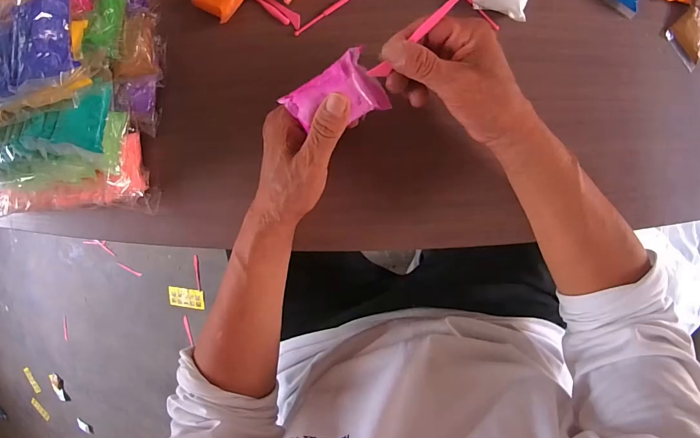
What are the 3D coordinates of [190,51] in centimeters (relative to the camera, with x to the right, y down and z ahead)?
(-17.0, -16.8, 36.1)

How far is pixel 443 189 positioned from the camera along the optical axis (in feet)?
1.145

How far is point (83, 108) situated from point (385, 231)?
0.292m

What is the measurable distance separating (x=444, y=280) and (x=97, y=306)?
1.172 meters

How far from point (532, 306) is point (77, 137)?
1.682ft

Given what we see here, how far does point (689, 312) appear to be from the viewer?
59.5 cm

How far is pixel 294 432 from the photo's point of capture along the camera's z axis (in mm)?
304

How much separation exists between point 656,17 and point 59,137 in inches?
24.12

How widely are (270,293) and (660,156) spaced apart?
0.408 meters

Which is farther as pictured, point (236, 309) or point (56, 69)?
point (236, 309)

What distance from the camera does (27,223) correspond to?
404 millimetres

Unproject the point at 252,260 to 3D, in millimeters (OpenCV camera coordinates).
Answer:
(-79, 35, 314)

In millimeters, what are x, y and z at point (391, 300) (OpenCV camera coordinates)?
(50, 100, 478)

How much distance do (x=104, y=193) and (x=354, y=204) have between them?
0.824 feet

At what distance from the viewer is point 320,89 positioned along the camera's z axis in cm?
27.5

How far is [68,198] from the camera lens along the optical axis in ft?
1.152

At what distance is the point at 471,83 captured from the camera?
9.57 inches

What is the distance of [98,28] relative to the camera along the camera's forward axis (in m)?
0.255

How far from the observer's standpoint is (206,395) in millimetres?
317
